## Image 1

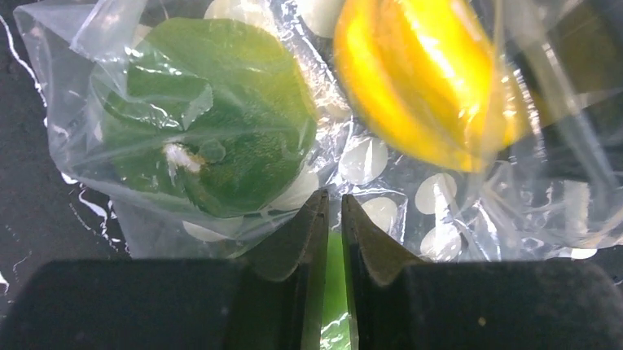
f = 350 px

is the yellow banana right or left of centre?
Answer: right
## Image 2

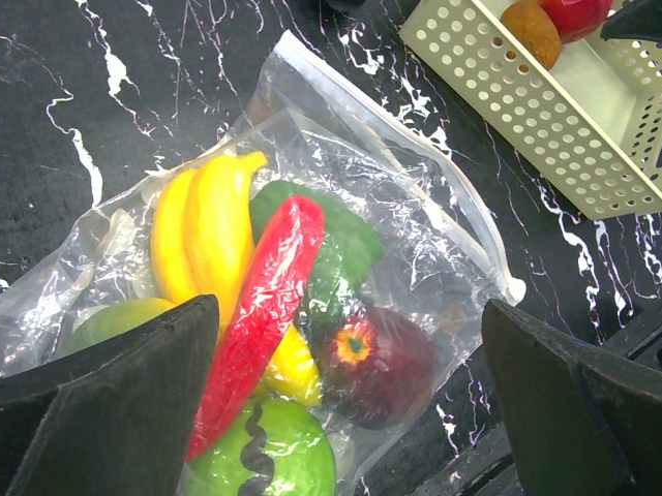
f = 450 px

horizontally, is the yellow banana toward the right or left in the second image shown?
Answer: left
